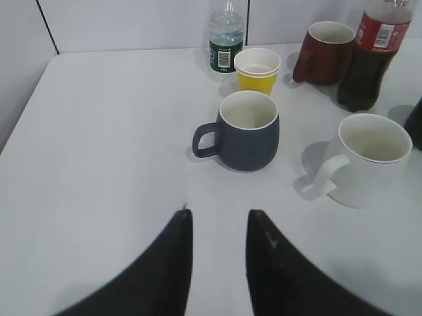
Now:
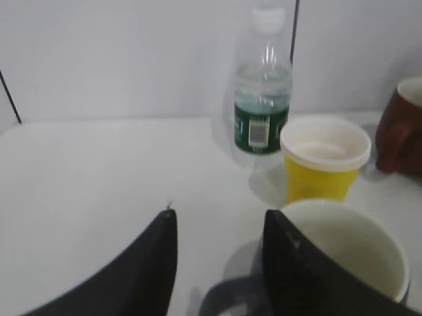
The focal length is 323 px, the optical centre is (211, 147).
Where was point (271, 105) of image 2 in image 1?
[231, 40]
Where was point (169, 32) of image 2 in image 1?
out of view
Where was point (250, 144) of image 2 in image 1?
[219, 66]
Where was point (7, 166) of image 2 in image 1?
[62, 82]
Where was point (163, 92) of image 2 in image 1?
[160, 30]
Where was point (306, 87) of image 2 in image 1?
[260, 27]
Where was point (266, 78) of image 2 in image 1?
[228, 21]
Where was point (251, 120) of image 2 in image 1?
[219, 50]
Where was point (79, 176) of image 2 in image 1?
[112, 88]
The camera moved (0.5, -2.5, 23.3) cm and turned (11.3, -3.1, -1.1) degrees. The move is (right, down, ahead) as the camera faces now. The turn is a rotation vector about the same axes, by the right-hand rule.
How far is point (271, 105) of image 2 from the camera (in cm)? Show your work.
Same point in image 1: (231, 40)
Lens distortion: small
Without the rotation = (231, 40) rotated by (-11.3, 3.1, 1.1) degrees = (249, 107)
Shift in x = 249 - 271 = -22 px
Pixels from centre = 249 - 211 = 38 px
Depth = (focal length × move right - pixels from centre × move ahead) / shift = (323 × 0.5 - 38 × 23.3) / (-22) = (161.5 - 885.4) / (-22) = -723.9 / (-22) = 32.9 cm
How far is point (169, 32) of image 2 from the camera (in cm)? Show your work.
Same point in image 1: out of view, so can't triangulate
Depth by eye ≈ 41.4 cm
